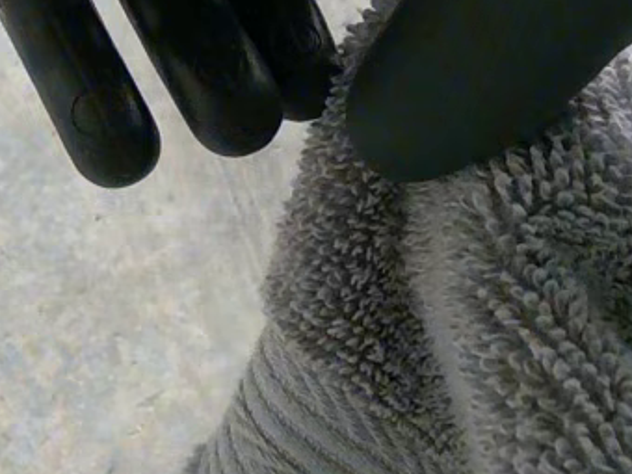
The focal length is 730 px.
distance from camera to the surface at <207, 422> (cm) = 71.3
the surface at <197, 294> distance from viewpoint (cm) = 70.7
range to the surface at <116, 231> (cm) = 67.9
camera-to-surface at <153, 367> distance (cm) = 69.4
